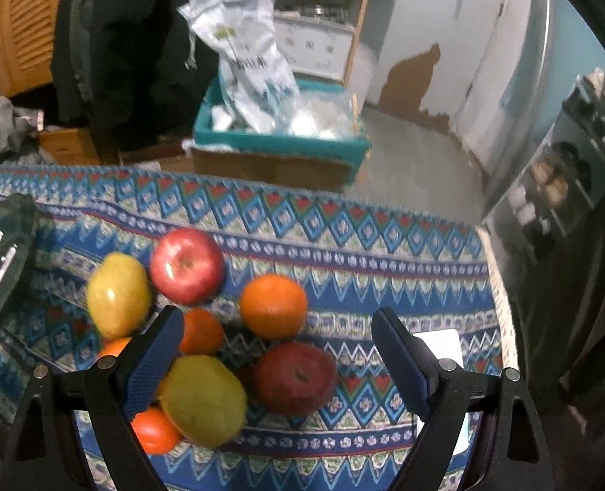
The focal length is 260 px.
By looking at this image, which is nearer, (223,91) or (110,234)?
(110,234)

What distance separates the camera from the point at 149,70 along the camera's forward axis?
1.443 ft

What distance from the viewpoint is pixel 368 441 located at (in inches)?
7.70

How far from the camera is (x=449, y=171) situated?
1.218m

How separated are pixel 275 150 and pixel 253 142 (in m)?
0.045

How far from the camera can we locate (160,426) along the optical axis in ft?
0.456

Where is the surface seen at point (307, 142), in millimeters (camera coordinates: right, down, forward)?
(11, -193, 462)

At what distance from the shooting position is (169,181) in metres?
0.296

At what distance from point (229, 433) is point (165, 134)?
0.888 m

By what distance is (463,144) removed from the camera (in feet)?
4.612

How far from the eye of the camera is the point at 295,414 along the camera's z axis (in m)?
0.177

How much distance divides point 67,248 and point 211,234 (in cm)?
18.1

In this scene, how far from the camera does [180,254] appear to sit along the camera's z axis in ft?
0.676

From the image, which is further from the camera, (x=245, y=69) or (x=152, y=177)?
(x=245, y=69)

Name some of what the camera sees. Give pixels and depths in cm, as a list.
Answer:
- darker red apple (296,379): 18.0 cm
- smaller orange (202,331): 19.7 cm

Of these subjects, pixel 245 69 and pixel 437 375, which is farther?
pixel 245 69

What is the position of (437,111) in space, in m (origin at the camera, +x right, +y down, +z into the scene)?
(0.932, -0.884, 1.401)

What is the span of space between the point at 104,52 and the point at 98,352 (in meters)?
0.556
